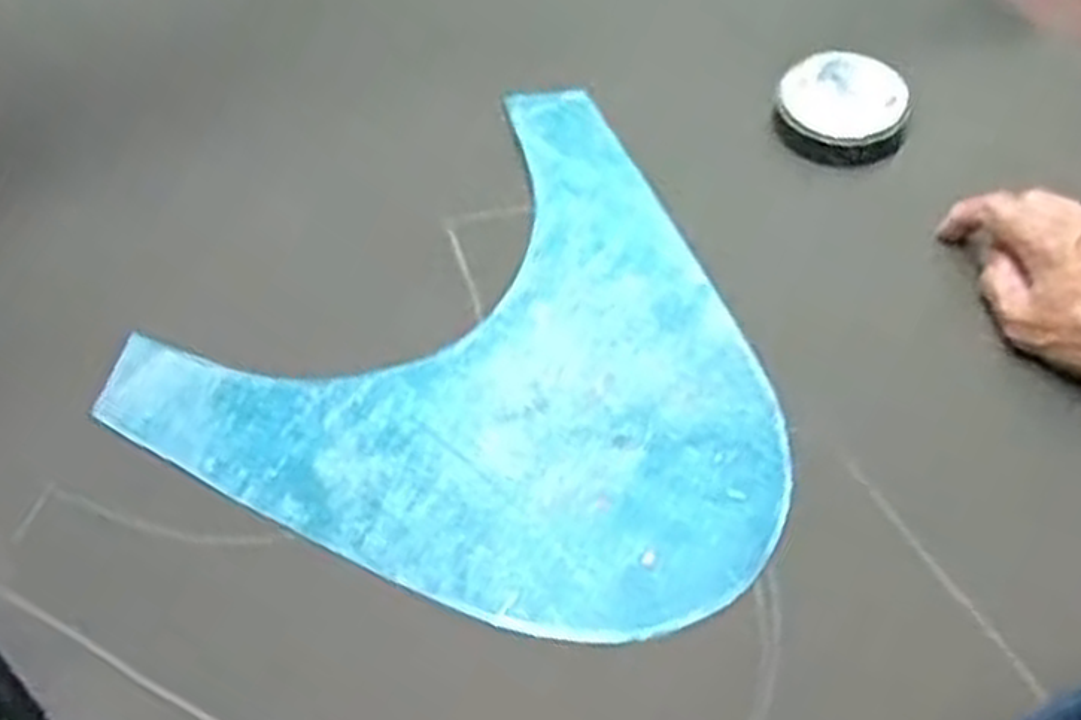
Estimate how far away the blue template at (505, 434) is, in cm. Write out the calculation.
Endpoints: (91, 418), (591, 99)
True size ≈ 31.5 cm
Apparent size = √((591 - 91)² + (418 - 99)²) = 593 px
Focal length ≈ 1130 px
Distance from the camera = focal length · true size / apparent size = 1130 · 31.5 / 593 = 60.0 cm
